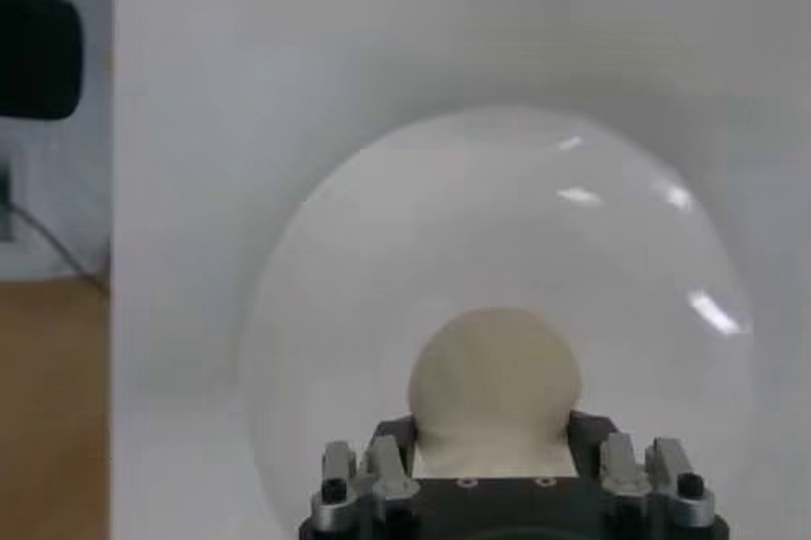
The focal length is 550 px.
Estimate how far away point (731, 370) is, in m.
0.36
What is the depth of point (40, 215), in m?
0.76
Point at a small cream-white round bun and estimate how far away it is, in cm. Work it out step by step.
Position in the image: (494, 378)
Edge pixels: (409, 393), (578, 393)
Span in pixels = 578 - 409 = 169 px
Actual span ~ 7.2 cm
Distance = focal length * actual span / span in pixels = 550 * 7.2 / 169 = 23.4 cm
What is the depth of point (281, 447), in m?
0.31
